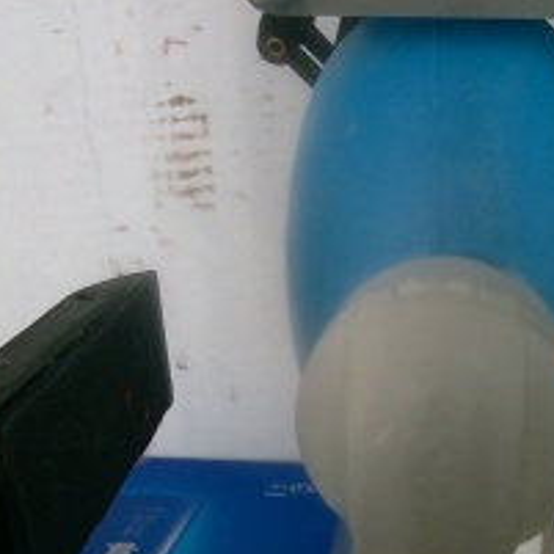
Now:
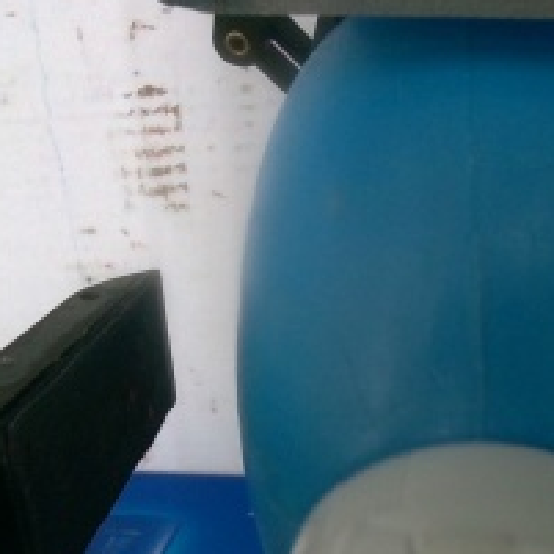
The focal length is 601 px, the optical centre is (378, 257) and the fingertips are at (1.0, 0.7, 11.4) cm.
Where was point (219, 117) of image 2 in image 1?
[243, 123]
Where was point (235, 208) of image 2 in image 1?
[256, 205]
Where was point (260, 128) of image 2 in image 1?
[281, 133]
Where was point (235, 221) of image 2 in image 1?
[255, 218]
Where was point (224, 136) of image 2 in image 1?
[248, 141]
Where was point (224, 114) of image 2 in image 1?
[248, 121]
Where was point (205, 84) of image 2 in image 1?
[231, 94]
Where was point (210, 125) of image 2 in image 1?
[235, 131]
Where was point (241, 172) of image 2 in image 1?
[262, 174]
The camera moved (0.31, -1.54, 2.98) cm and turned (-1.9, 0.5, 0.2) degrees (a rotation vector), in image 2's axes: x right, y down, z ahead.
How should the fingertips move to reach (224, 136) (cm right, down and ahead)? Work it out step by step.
Match in image 1: (248, 141)
Lens distortion: small
Corrected for the turn = (248, 141) rotated by (1.9, -0.5, -0.2) degrees = (241, 120)
Shift in x = 241 - 224 = 17 px
Pixels from centre = 241 - 378 = -137 px
Depth = (focal length * move right - pixels from centre * move ahead) / shift = (601 * 0.31 - (-137) * 2.98) / 17 = (186.31 - (-408.26)) / 17 = 594.57 / 17 = 35.0 cm
Right of the camera = (x - centre x) * depth / focal length = (224 - 378) * 35.0 / 601 = -9.0 cm
Down from the camera = (y - centre y) * depth / focal length = (136 - 257) * 35.0 / 601 = -7.0 cm
Offset = (right, down, depth) - fingertips = (-9.0, -7.0, 35.0) - (1.0, 0.7, 11.4) = (-10.0, -7.7, 23.6) cm
Is that point where the fingertips would close? no
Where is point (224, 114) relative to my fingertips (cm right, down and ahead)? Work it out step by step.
Match in image 1: (248, 121)
Lens distortion: small
Corrected for the turn = (248, 121) rotated by (1.9, -0.5, -0.2) degrees = (241, 100)
Shift in x = 241 - 224 = 17 px
Pixels from centre = 241 - 378 = -137 px
Depth = (focal length * move right - pixels from centre * move ahead) / shift = (601 * 0.31 - (-137) * 2.98) / 17 = (186.31 - (-408.26)) / 17 = 594.57 / 17 = 35.0 cm
Right of the camera = (x - centre x) * depth / focal length = (224 - 378) * 35.0 / 601 = -9.0 cm
Down from the camera = (y - centre y) * depth / focal length = (114 - 257) * 35.0 / 601 = -8.3 cm
Offset = (right, down, depth) - fingertips = (-9.0, -8.3, 35.0) - (1.0, 0.7, 11.4) = (-10.0, -9.0, 23.6) cm
Is that point where the fingertips would close? no
